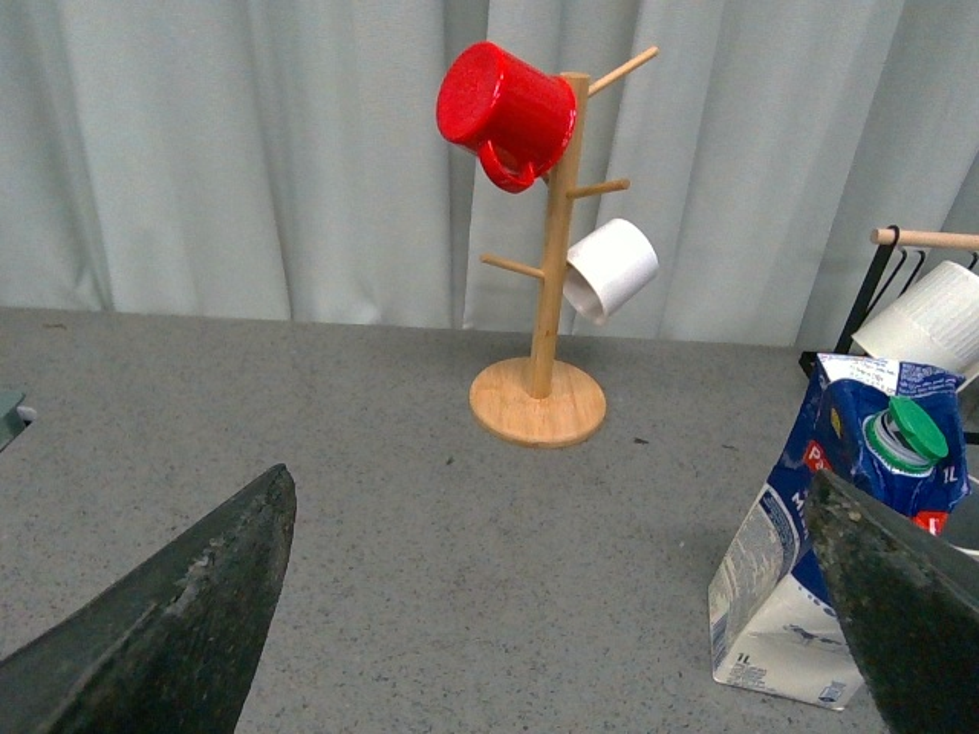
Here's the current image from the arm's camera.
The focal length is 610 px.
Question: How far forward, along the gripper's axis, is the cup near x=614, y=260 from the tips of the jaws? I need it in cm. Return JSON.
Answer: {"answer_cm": 40.5}

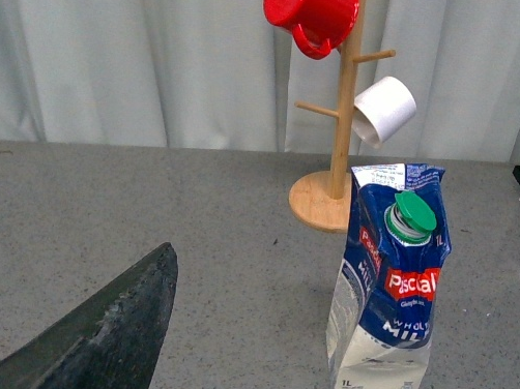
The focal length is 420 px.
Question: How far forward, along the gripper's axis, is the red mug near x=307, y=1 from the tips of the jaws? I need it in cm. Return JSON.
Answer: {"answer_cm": 32.8}

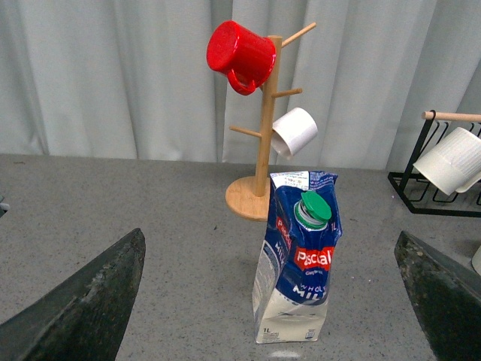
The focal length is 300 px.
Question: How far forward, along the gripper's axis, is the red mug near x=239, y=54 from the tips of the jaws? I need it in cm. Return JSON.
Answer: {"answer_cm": 32.9}

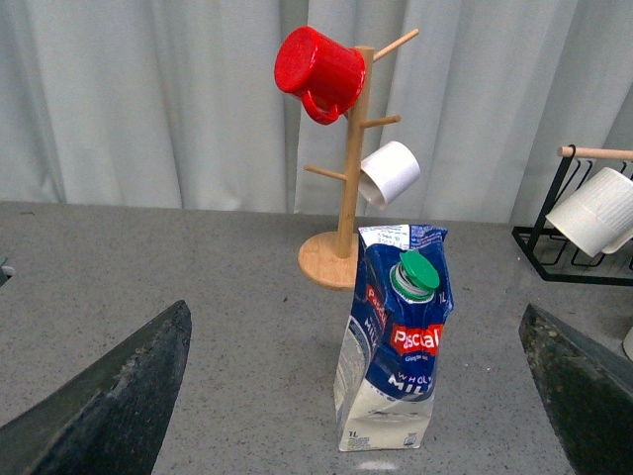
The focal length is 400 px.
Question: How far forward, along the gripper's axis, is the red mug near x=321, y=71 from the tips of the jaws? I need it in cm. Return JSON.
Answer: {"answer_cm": 33.1}

